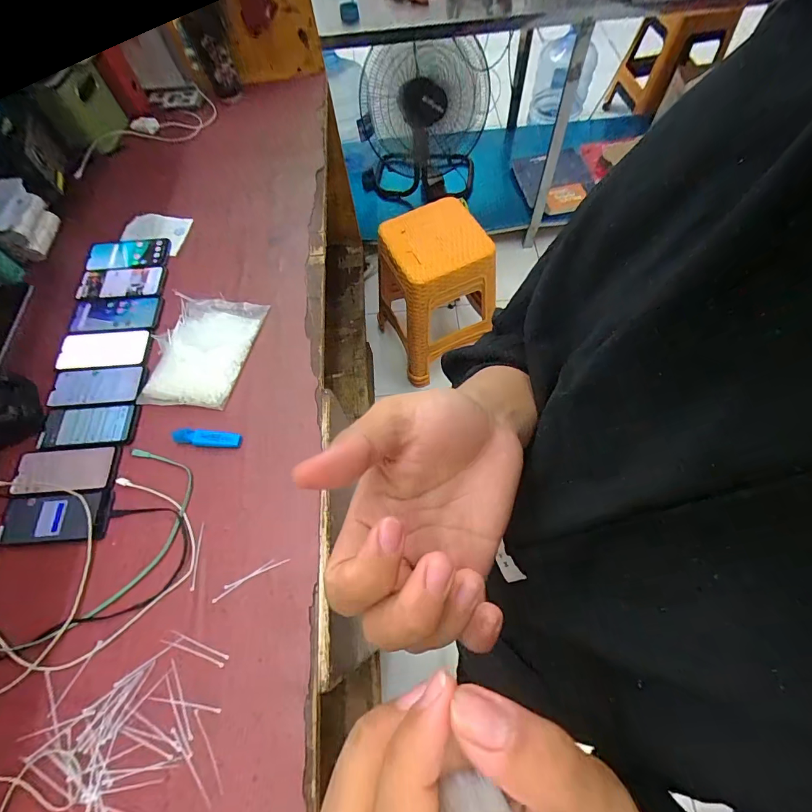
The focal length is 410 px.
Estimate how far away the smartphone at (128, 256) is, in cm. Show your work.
Opposite edges: (87, 258), (170, 251)
Actual size across the view ≈ 17.7 cm
Apparent size = √((170 − 87)² + (258 − 251)²) = 83 px
Distance = focal length × actual size / apparent size = 410 × 17.7 / 83 = 87.4 cm
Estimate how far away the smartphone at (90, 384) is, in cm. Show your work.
Opposite edges: (51, 390), (143, 383)
Actual size across the view ≈ 16.5 cm
Apparent size = √((143 − 51)² + (390 − 383)²) = 92 px
Distance = focal length × actual size / apparent size = 410 × 16.5 / 92 = 73.5 cm
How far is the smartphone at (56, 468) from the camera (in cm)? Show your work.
Opposite edges: (16, 474), (113, 468)
Actual size across the view ≈ 15.6 cm
Apparent size = √((113 − 16)² + (474 − 468)²) = 97 px
Distance = focal length × actual size / apparent size = 410 × 15.6 / 97 = 65.9 cm
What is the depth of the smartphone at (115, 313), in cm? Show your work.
Opposite edges: (72, 317), (159, 313)
Actual size across the view ≈ 17.1 cm
Apparent size = √((159 − 72)² + (317 − 313)²) = 87 px
Distance = focal length × actual size / apparent size = 410 × 17.1 / 87 = 80.6 cm
